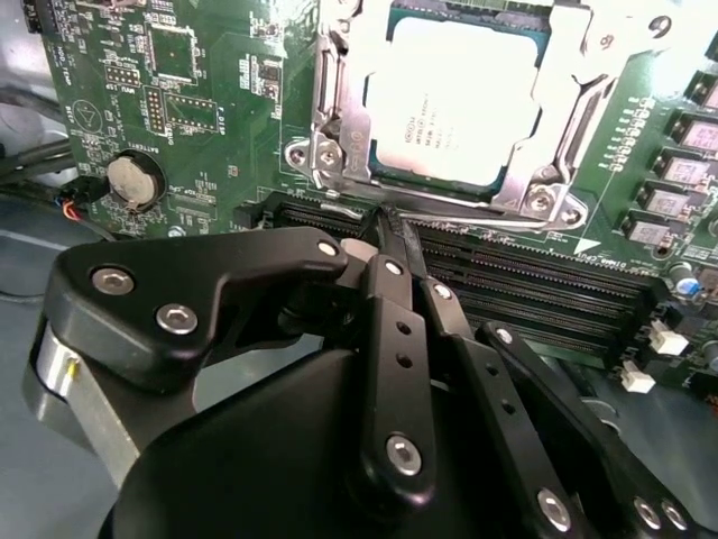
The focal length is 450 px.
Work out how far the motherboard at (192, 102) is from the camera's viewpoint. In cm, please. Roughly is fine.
16 centimeters.

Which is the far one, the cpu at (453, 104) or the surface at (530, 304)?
The surface at (530, 304).

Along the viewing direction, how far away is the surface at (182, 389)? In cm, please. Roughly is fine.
7 centimeters.

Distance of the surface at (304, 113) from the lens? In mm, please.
148 millimeters.

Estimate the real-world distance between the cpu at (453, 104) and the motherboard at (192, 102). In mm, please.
91 millimeters.

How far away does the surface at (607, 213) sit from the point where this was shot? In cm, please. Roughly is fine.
14 centimeters.

